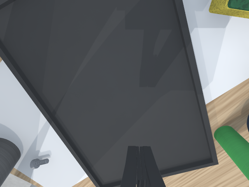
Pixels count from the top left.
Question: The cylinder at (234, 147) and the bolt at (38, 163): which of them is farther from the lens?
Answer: bolt

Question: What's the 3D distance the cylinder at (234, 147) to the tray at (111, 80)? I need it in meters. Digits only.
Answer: 0.174

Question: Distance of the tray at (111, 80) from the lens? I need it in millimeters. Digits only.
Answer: 180

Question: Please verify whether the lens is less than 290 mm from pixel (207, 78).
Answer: yes

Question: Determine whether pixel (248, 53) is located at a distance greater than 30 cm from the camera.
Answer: no

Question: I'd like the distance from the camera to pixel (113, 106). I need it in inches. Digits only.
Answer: 7.7

